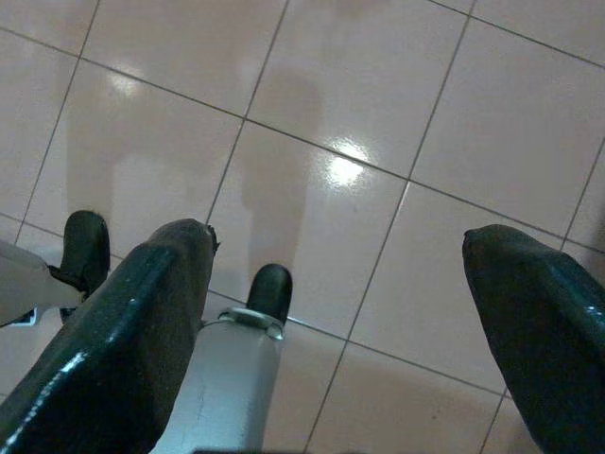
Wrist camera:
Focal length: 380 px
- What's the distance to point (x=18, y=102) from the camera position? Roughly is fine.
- ~63 centimetres
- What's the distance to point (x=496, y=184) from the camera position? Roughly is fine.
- ~64 centimetres
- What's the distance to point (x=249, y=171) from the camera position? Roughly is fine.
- ~63 centimetres
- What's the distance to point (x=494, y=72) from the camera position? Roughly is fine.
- ~63 centimetres
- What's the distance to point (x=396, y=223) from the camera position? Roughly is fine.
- ~64 centimetres
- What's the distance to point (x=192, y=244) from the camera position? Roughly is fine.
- ~8 centimetres
